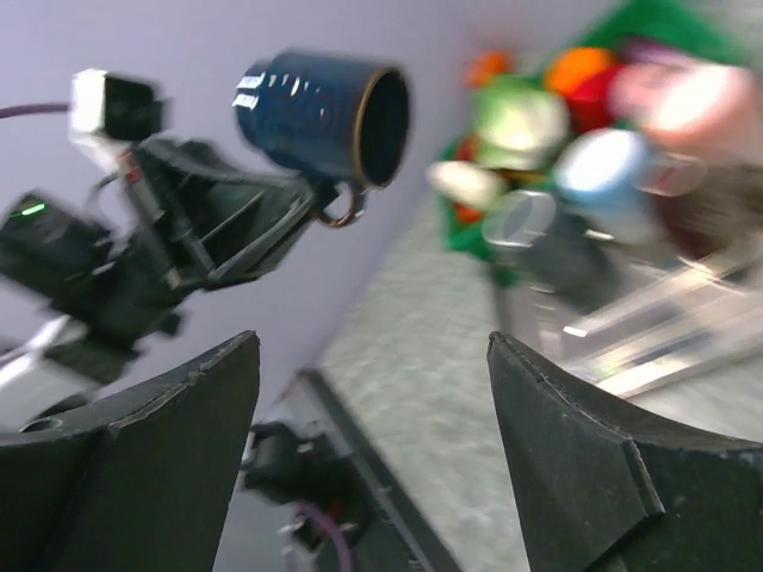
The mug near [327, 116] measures 8.7 cm across.
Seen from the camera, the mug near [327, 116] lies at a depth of 22.0 cm.
